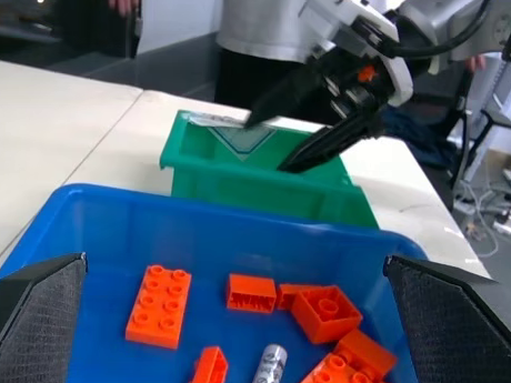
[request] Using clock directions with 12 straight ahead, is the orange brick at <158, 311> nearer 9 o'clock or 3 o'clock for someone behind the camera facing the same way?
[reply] 9 o'clock
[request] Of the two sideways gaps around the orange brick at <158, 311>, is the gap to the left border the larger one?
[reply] No
